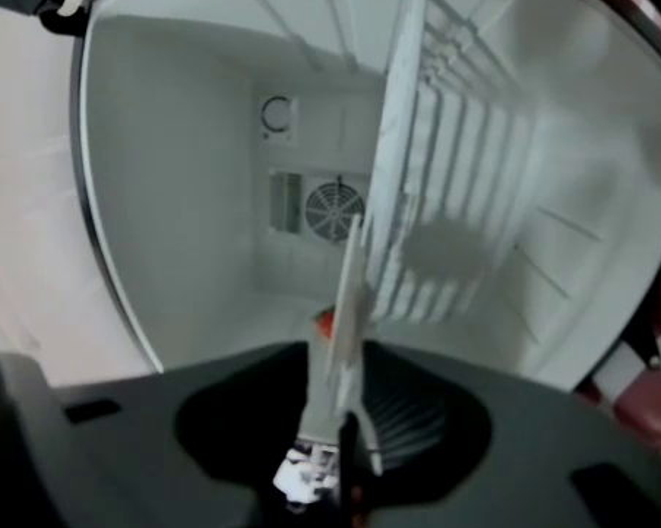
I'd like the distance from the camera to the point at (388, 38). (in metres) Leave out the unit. 0.108
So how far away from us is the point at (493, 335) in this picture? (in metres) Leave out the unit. 0.262
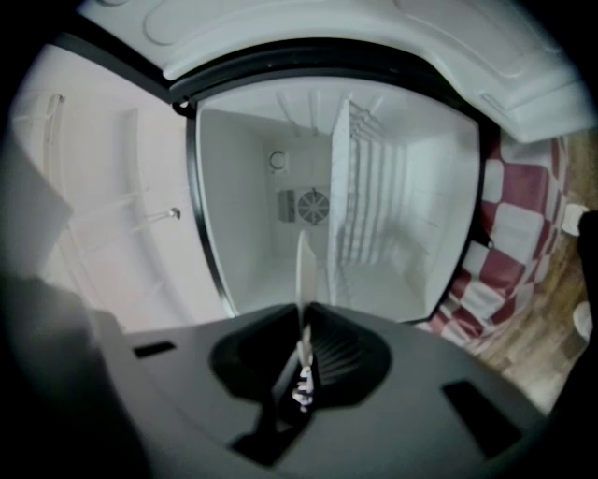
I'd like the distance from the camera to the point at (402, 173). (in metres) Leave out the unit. 0.296
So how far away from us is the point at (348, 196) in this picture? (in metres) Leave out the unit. 0.340
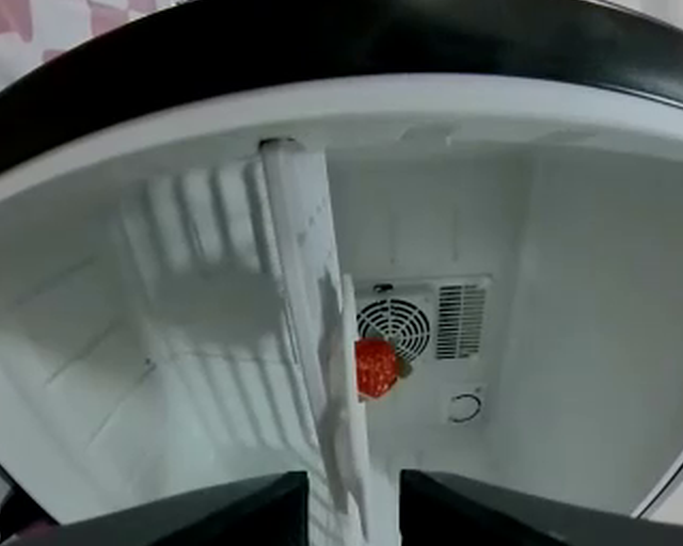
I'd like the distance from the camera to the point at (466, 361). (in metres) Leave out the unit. 0.319
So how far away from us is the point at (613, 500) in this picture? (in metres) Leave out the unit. 0.141
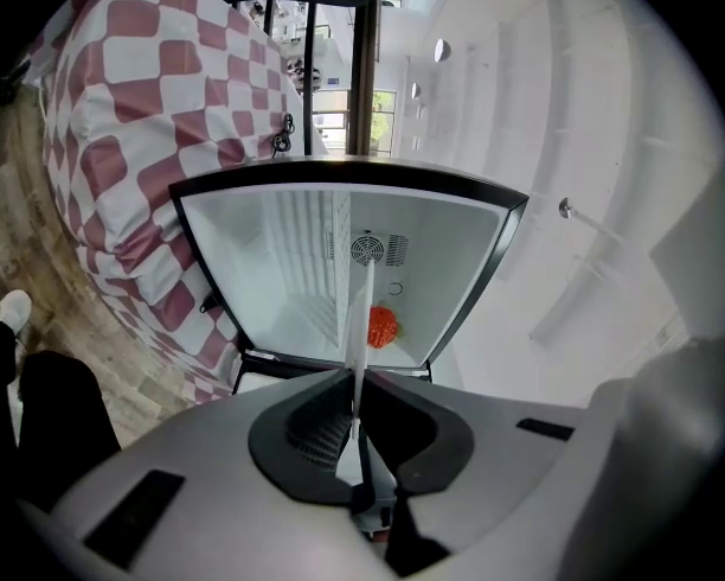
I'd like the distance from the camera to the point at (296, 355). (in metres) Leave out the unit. 0.394
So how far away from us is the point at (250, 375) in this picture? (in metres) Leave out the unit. 0.307
